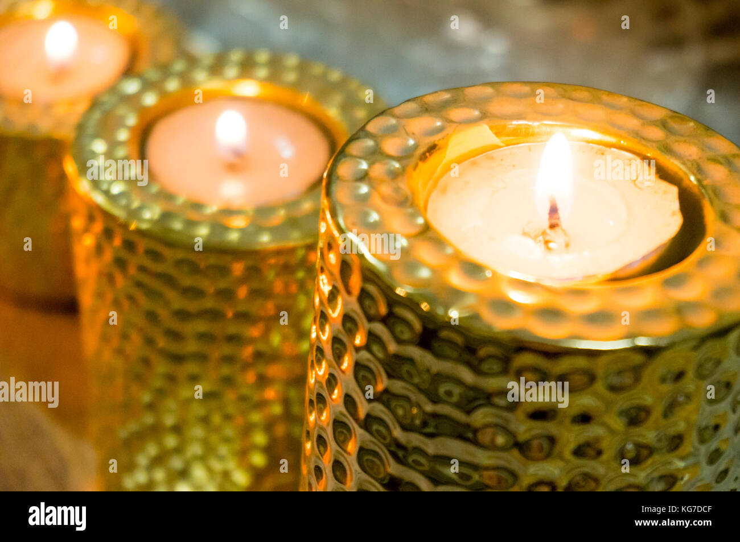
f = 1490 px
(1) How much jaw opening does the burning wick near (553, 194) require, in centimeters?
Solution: 0.6 cm.
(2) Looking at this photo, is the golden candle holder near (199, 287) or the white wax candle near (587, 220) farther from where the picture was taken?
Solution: The golden candle holder.
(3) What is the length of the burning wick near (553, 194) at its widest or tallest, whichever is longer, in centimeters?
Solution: 1.7 cm.
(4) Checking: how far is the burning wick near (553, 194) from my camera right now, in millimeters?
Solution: 223 mm.
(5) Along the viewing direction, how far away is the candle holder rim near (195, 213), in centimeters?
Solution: 27.8 cm.
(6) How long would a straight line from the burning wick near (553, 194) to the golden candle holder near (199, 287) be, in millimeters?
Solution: 82 mm.
